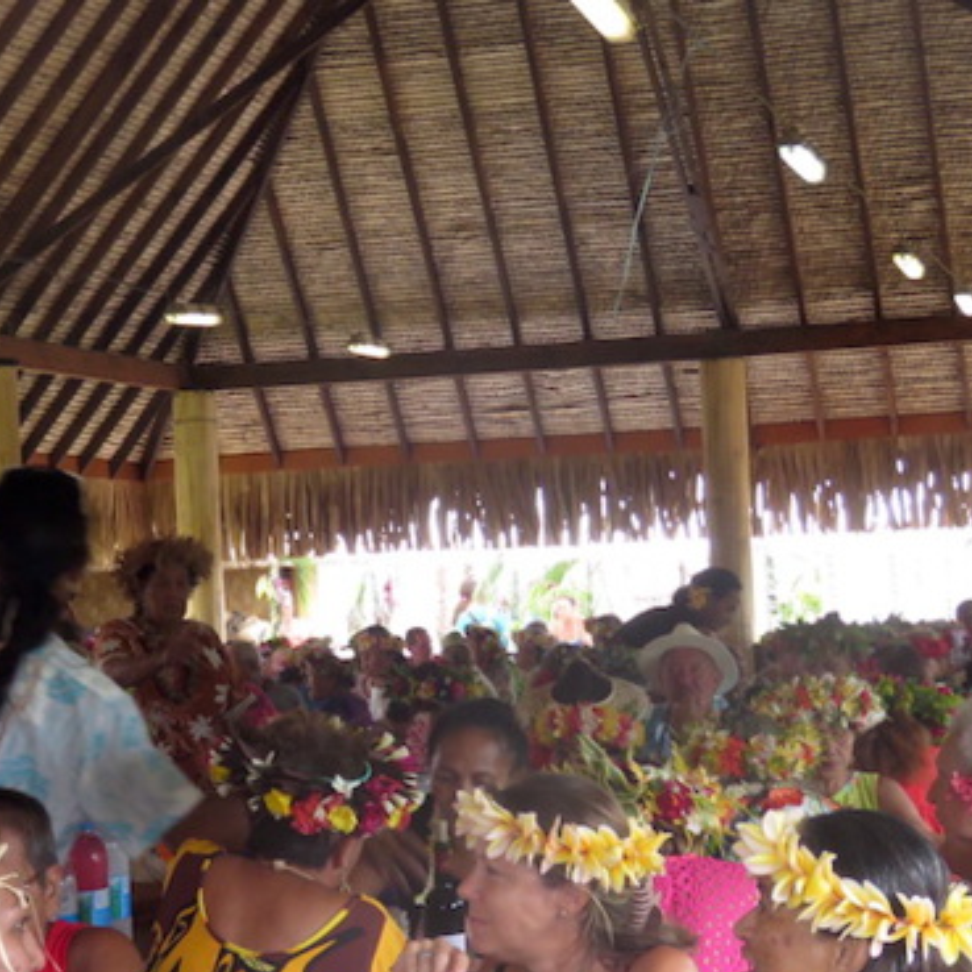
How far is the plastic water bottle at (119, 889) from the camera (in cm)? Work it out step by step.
Endpoints: (117, 844), (122, 933)
Physical size ≈ 21.6 cm
Size in pixels = √((122 − 117)² + (933 − 844)²) = 89 px
Focal length ≈ 2210 px
Depth = focal length × physical size ÷ size in pixels = 2210 × 21.6 ÷ 89 = 536.4 cm
